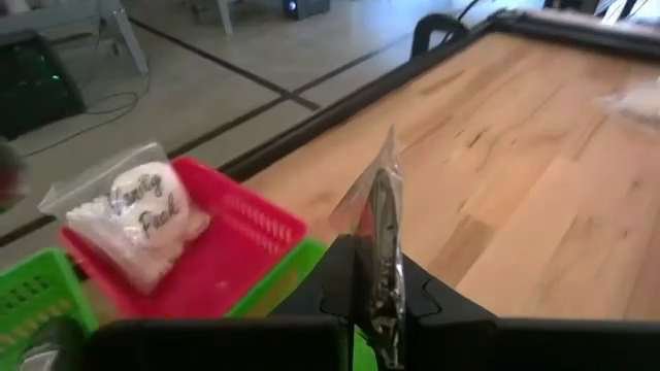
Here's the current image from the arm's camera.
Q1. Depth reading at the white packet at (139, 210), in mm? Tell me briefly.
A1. Roughly 247 millimetres.

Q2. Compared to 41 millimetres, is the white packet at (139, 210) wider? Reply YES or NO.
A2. YES

